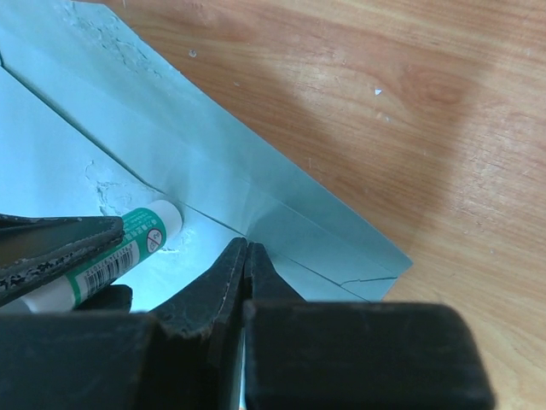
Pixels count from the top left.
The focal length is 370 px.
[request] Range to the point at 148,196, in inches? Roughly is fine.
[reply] 6
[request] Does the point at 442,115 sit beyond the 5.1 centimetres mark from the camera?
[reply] yes
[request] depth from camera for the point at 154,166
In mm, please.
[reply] 155
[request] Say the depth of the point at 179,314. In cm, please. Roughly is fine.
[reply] 7
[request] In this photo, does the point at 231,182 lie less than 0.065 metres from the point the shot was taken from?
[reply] no
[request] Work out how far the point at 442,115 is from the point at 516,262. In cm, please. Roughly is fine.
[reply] 5
